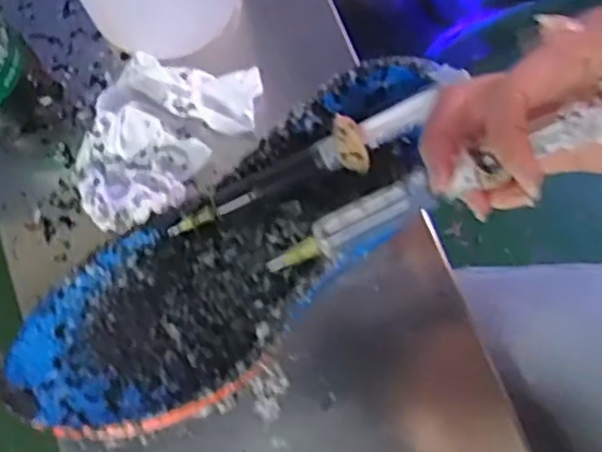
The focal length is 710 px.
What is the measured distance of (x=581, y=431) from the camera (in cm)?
46.6

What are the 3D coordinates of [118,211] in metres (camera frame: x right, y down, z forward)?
(-0.099, -0.008, 0.385)

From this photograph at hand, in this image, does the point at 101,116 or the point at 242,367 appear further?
the point at 101,116

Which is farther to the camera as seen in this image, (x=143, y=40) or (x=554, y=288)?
(x=554, y=288)

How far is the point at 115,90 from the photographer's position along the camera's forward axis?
43.1 cm

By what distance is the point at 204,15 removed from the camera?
1.313ft

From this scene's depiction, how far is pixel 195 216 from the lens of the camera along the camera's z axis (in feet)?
1.245

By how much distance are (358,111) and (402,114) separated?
4.2 cm

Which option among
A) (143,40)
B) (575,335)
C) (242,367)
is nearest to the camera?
(242,367)

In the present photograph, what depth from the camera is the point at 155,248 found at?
385 millimetres

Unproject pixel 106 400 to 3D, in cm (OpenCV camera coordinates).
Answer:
(-10.1, 9.0, 36.7)

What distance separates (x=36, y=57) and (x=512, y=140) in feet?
0.986

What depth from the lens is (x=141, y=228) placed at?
1.273ft

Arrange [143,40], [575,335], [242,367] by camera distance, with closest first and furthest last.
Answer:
[242,367] → [143,40] → [575,335]

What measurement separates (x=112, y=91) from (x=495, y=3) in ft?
2.869

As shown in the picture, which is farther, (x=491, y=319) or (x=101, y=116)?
(x=491, y=319)

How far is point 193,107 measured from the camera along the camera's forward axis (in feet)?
1.342

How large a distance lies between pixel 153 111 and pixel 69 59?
0.072 metres

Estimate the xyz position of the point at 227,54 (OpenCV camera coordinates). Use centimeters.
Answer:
(-5.1, -11.9, 49.1)

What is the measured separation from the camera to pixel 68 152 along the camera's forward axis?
0.426 metres

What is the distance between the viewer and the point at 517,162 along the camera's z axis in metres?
0.284

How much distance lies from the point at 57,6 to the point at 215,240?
0.194 meters

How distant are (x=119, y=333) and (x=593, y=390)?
0.299m
